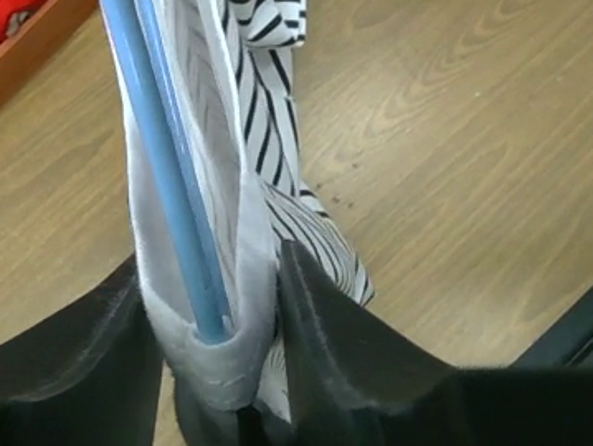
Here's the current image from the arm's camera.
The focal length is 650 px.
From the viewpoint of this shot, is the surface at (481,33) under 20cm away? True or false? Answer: False
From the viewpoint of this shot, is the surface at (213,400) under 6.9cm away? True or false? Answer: False
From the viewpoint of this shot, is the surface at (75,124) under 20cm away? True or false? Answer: False
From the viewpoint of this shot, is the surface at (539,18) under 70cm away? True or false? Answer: True
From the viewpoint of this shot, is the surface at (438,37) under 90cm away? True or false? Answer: True
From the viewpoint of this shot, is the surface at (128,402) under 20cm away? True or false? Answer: True
